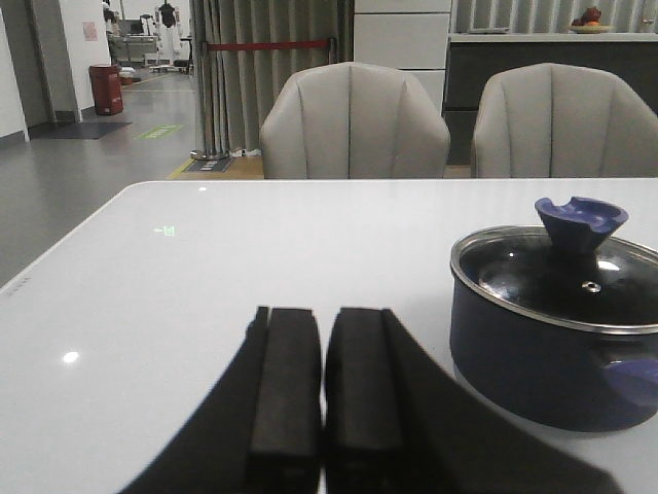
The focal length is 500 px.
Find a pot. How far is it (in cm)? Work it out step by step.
Location: (553, 329)
Endpoints: (554, 205), (554, 425)
Span in the image = 425 - 205 = 220 px
Real span ≈ 15.1 cm
Distance = focal length × real span / span in the image = 500 × 15.1 / 220 = 34.3 cm
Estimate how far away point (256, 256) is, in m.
0.616
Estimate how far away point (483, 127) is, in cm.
125.9
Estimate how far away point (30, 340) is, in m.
0.454
